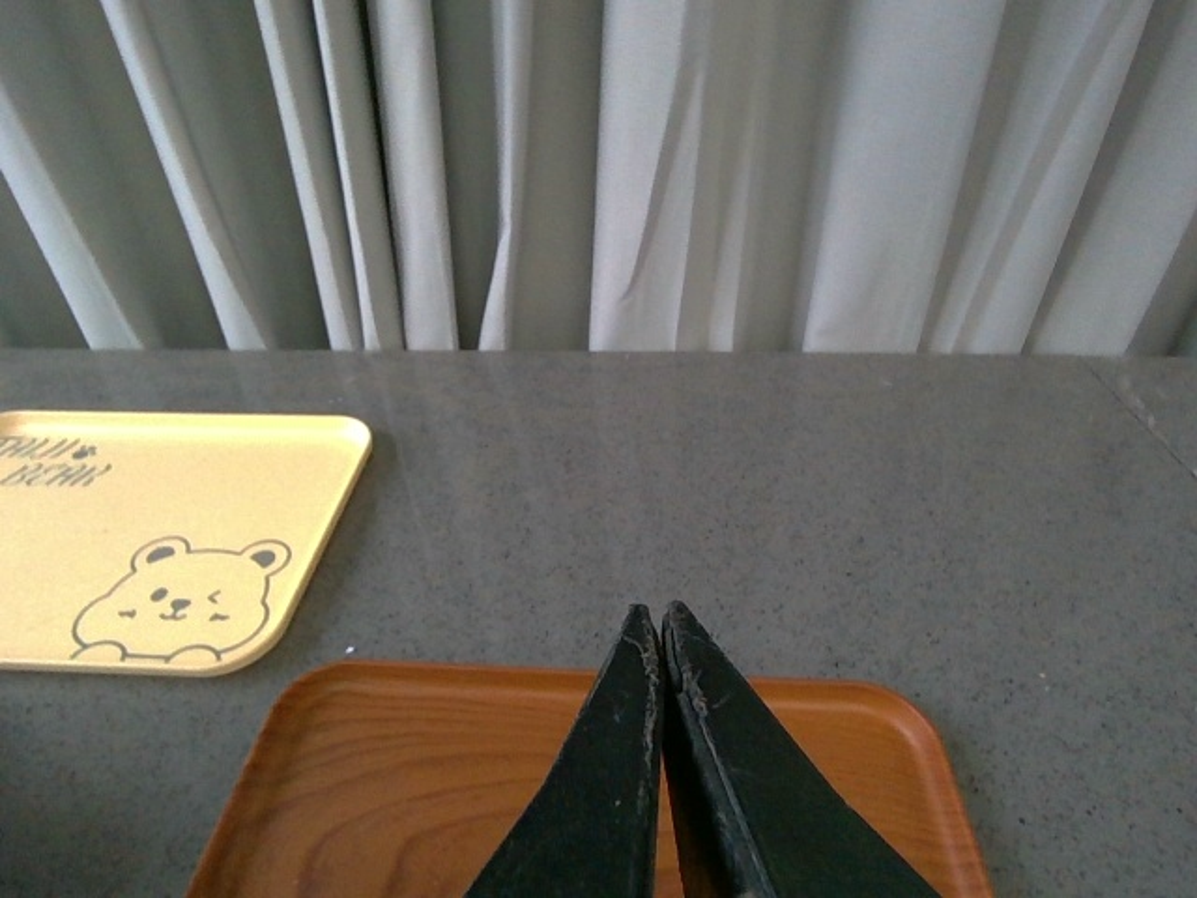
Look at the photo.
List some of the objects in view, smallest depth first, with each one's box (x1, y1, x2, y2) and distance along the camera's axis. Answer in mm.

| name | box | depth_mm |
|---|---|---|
| brown wooden tray | [189, 662, 991, 898] | 324 |
| yellow bear tray | [0, 412, 370, 675] | 448 |
| gray curtain | [0, 0, 1197, 354] | 545 |

